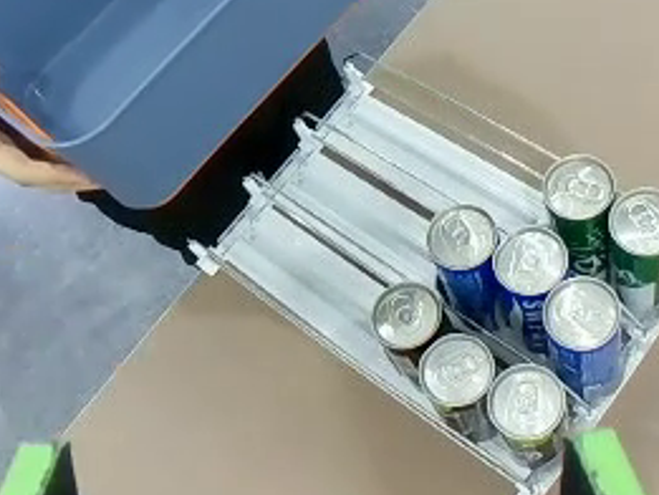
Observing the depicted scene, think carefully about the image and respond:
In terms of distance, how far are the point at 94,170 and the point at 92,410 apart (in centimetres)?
32.8

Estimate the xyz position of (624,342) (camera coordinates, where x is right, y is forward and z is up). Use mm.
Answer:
(233, 691, -77)

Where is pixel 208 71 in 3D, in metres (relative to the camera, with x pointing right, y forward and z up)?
(-0.079, 0.582, 0.114)

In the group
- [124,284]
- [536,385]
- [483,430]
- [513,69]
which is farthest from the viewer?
[124,284]

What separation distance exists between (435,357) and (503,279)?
71 mm

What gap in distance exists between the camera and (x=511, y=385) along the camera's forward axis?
0.594m

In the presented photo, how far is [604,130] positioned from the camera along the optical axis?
79.1 centimetres

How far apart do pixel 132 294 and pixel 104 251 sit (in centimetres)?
13.9

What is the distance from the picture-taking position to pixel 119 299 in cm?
193.6

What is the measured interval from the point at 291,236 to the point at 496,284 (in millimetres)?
242

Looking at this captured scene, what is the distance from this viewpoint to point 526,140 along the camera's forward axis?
2.646ft

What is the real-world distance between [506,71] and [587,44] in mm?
84

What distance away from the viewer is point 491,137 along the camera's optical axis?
82.2 cm

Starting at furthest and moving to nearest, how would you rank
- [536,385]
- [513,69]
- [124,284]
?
[124,284] → [513,69] → [536,385]

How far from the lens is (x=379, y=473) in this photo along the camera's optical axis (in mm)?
722

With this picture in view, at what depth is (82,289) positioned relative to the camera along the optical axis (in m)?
1.979

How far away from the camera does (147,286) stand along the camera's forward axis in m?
1.936

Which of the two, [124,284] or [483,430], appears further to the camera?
[124,284]

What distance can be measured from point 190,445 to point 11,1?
15.84 inches

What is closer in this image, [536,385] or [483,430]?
[536,385]

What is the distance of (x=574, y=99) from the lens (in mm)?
813

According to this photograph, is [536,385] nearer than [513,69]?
Yes

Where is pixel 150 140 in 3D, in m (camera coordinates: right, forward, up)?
(-0.116, 0.579, 0.069)
